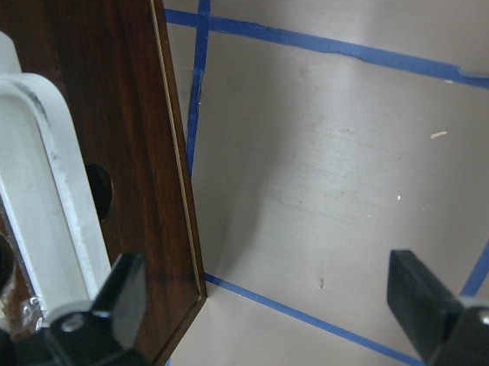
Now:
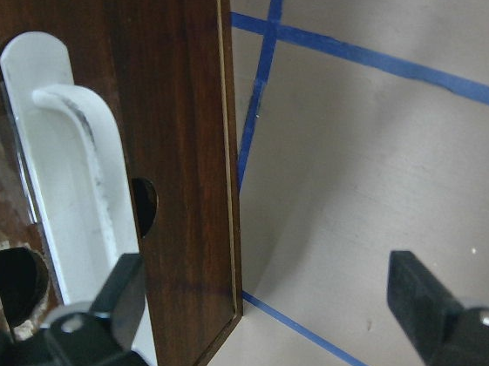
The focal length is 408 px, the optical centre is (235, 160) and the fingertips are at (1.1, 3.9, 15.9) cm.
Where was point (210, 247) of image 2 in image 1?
[168, 230]
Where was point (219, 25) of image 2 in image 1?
[154, 21]
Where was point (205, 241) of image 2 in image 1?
[162, 225]
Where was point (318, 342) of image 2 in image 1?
[278, 309]
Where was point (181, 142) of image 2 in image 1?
[130, 130]
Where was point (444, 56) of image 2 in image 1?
[353, 30]
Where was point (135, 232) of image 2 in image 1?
[94, 208]
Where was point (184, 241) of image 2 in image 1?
[142, 225]
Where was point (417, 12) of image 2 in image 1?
out of view
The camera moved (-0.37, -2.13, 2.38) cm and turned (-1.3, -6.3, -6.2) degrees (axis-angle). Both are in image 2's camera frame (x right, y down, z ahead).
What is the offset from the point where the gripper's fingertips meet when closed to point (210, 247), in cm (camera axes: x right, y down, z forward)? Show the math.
Match in image 1: (168, 230)
Lens distortion: small
Without the rotation = (168, 230) rotated by (1.3, 6.3, 6.2) degrees = (207, 215)
Shift in y = 215 - 247 = -32 px
Pixels from centre = 215 - 160 = 55 px
Depth = (focal length * move down - pixels from centre * move ahead) / shift = (408 * (-2.13) - 55 * 2.38) / (-32) = (-869.04 - 130.9) / (-32) = -999.94 / (-32) = 31.2 cm
Right of the camera = (x - centre x) * depth / focal length = (210 - 235) * 31.2 / 408 = -1.9 cm
Down from the camera = (y - centre y) * depth / focal length = (247 - 160) * 31.2 / 408 = 6.7 cm
From the fingertips = (right, down, depth) - fingertips = (-1.9, 6.7, 31.2) - (1.1, 3.9, 15.9) = (-3.0, 2.8, 15.3) cm
Between the fingers? no
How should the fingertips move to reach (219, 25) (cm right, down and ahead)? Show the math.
Match in image 1: (154, 21)
Lens distortion: small
Without the rotation = (154, 21) rotated by (1.3, 6.3, 6.2) degrees = (215, 7)
Shift in y = 7 - 25 = -18 px
Pixels from centre = 7 - 160 = -153 px
Depth = (focal length * move down - pixels from centre * move ahead) / shift = (408 * (-2.13) - (-153) * 2.38) / (-18) = (-869.04 - (-364.14)) / (-18) = -504.9 / (-18) = 28.0 cm
Right of the camera = (x - centre x) * depth / focal length = (219 - 235) * 28.0 / 408 = -1.1 cm
Down from the camera = (y - centre y) * depth / focal length = (25 - 160) * 28.0 / 408 = -9.3 cm
From the fingertips = (right, down, depth) - fingertips = (-1.1, -9.3, 28.0) - (1.1, 3.9, 15.9) = (-2.2, -13.2, 12.1) cm
Between the fingers? no
